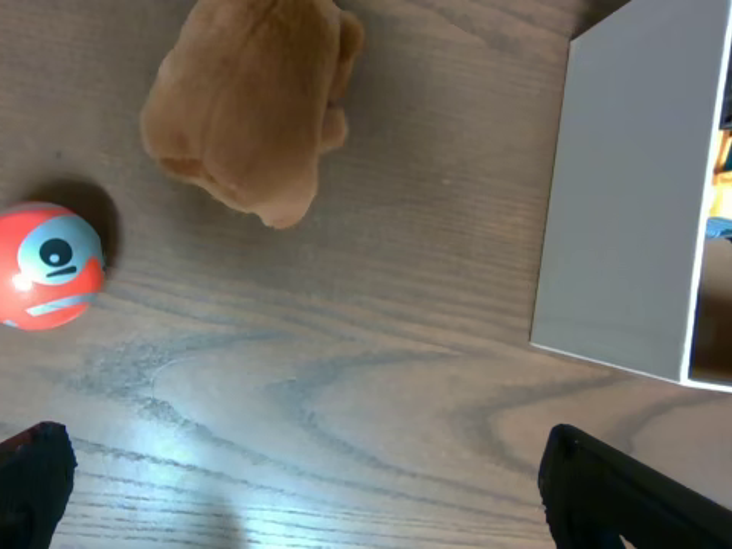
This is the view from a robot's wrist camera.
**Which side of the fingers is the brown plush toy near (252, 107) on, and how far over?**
Just about 2.0 centimetres left.

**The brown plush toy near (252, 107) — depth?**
Close to 20.0 centimetres.

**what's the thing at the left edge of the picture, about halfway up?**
it's a shiny red ball with a light blue patch and an eye drawn on it.

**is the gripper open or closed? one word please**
open

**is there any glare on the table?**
yes, there's a bright reflection on the wood near the bottom of the photo.

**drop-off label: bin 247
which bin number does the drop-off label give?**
bin 247

